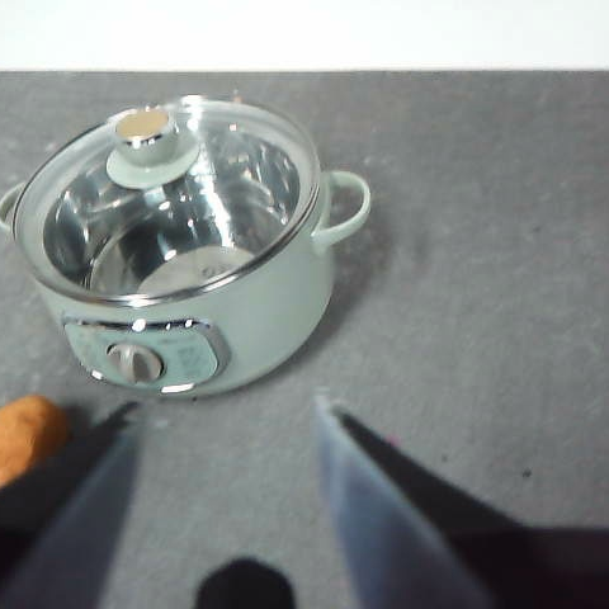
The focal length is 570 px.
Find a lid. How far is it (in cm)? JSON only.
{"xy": [168, 202], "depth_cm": 53.9}
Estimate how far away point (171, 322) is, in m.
0.370
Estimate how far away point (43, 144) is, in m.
0.772
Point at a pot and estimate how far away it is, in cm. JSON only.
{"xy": [175, 237], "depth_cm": 56.3}
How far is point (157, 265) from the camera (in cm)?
56.4
